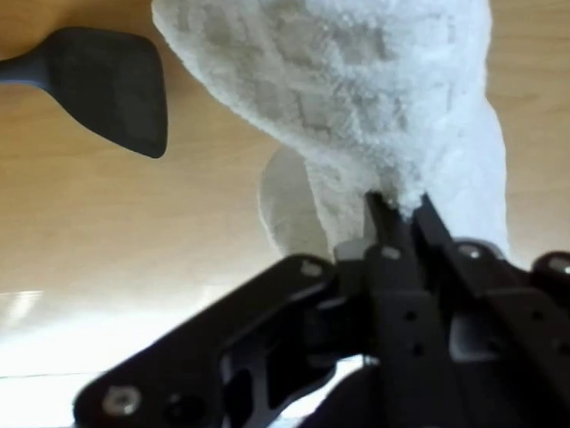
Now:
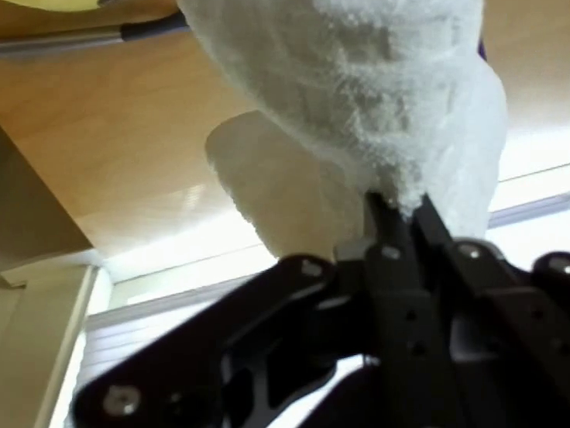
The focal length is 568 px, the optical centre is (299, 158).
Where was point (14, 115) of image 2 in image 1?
out of view
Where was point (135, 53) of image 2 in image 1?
out of view
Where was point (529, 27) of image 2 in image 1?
[523, 180]
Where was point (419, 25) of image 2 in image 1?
moved
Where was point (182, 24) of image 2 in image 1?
[22, 75]
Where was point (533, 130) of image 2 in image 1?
hidden
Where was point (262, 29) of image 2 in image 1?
moved
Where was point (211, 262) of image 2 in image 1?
[50, 385]
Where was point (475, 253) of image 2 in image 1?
on the gripper
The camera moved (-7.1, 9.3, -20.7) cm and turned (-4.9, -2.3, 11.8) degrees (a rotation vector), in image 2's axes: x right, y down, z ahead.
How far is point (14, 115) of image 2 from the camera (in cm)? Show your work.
Same point in image 1: out of view, so can't triangulate
Estimated depth: about 70.4 cm
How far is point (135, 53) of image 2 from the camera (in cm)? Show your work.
Same point in image 1: out of view, so can't triangulate
Estimated depth: about 66.5 cm
